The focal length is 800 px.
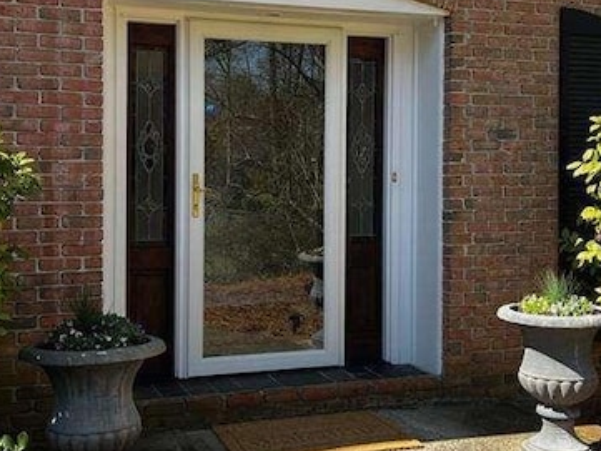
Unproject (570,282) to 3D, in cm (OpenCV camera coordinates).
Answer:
(172, 36, 523)

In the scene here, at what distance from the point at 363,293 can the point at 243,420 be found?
1.26 m

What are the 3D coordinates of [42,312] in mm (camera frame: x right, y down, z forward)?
(-1377, 461, 4208)

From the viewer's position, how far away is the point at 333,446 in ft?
14.1

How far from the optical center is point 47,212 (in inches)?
165

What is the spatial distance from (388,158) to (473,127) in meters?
0.59

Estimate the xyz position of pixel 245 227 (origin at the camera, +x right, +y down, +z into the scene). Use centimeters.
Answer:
(-35, 1, 510)

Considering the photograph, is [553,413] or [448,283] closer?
[553,413]

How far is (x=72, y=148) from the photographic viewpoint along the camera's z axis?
13.8 ft

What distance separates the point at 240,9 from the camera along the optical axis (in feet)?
15.3

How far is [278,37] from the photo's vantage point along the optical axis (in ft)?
16.4

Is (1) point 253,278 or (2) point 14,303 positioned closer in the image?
(2) point 14,303

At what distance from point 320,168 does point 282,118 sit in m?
0.42

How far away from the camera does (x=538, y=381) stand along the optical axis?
412cm

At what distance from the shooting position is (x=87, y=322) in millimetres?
3538

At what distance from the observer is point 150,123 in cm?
478

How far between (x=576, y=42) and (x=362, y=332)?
236 cm

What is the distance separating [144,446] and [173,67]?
221 centimetres

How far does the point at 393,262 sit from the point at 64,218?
224 centimetres

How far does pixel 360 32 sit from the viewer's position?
5.18m
